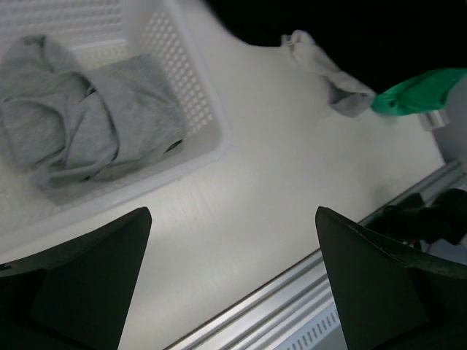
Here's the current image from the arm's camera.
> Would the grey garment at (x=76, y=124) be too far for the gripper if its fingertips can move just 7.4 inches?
yes
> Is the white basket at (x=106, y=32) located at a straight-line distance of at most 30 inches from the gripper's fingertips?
yes
